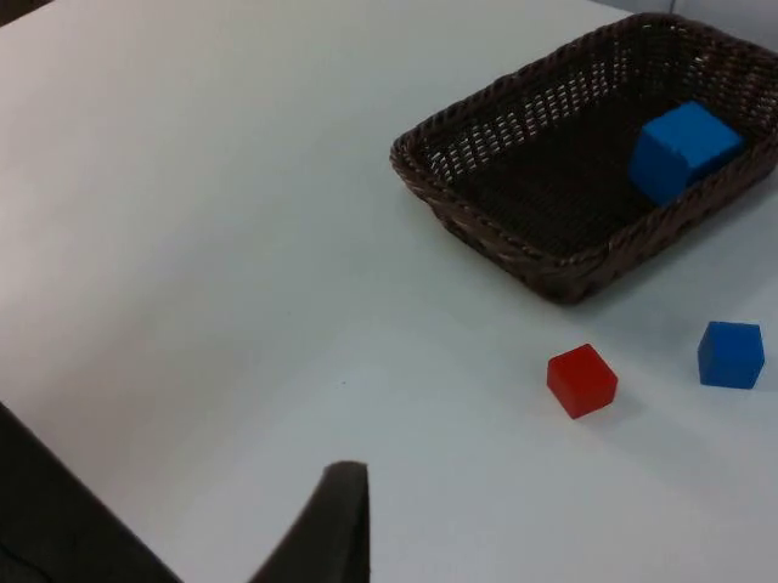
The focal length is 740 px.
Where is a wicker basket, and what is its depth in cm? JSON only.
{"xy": [486, 231], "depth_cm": 47.0}
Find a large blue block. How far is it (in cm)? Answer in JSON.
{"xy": [683, 148], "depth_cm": 50.3}
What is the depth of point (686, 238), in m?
0.541
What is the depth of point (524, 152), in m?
0.598
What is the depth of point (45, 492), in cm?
44.8
